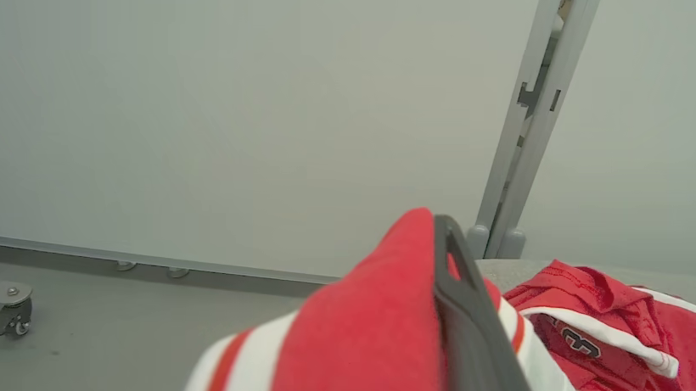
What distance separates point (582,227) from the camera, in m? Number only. 0.70
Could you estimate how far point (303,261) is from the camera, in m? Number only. 0.80
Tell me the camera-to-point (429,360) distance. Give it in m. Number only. 0.07
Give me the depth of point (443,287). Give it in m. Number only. 0.08
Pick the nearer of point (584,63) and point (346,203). point (584,63)
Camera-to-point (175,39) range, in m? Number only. 0.63
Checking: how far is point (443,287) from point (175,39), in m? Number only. 0.65
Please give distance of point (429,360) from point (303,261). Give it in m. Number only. 0.74
